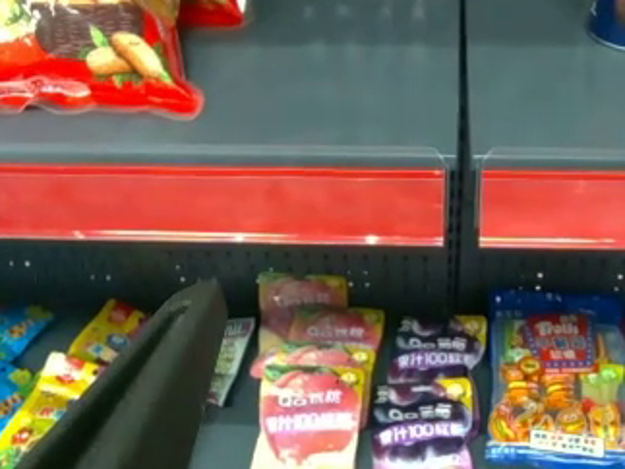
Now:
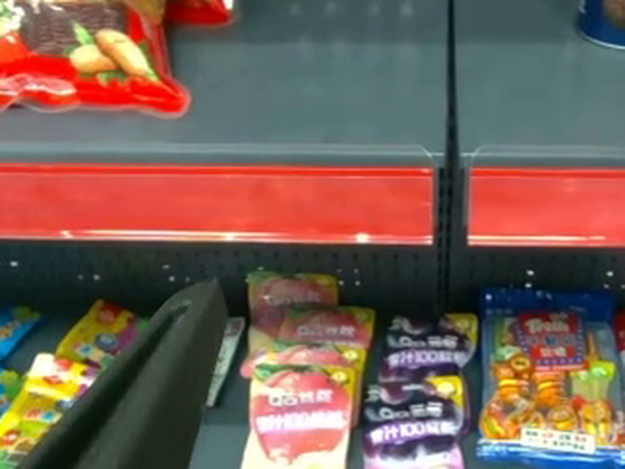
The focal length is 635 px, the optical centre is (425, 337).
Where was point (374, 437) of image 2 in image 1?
[383, 438]
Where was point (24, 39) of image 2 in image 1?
[40, 42]
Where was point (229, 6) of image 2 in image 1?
[243, 9]
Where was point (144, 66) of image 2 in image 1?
[158, 68]
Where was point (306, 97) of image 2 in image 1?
[318, 99]
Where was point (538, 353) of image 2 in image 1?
[548, 356]
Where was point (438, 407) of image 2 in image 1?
[447, 409]
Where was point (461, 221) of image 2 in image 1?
[472, 223]
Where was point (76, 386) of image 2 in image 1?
[86, 385]
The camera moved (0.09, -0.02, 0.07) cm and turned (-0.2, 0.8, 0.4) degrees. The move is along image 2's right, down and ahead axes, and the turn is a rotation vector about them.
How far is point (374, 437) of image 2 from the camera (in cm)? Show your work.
Match in image 1: (383, 438)
Lens distortion: small
Without the rotation = (383, 438) rotated by (0.2, -0.8, -0.4) degrees = (375, 436)
Shift in x = 375 - 374 = 1 px, too small to triangulate
Depth by eye ~ 67.4 cm
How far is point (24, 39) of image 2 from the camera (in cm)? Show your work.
Match in image 1: (40, 42)
Lens distortion: small
Without the rotation = (40, 42) rotated by (0.2, -0.8, -0.4) degrees = (25, 39)
Shift in x = 25 - 24 = 1 px, too small to triangulate
Depth by eye ~ 35.9 cm
